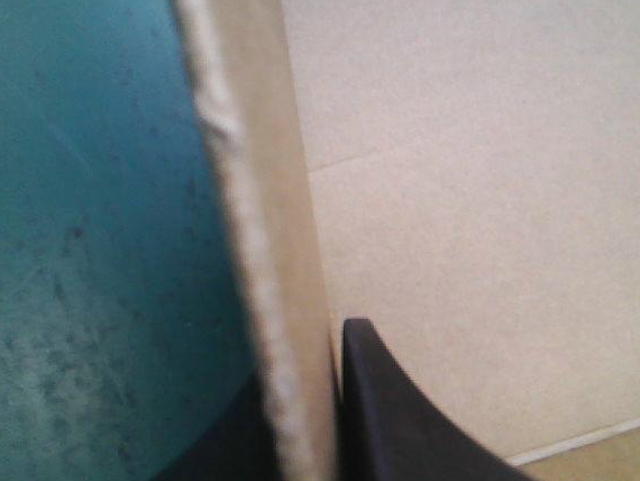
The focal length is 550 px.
Q: Give a pixel on the teal-green cover, and its distance along the optical axis in inches.
A: 79,254, 7 inches
Q: Let me know the depth of pixel 89,415.
A: 8 inches
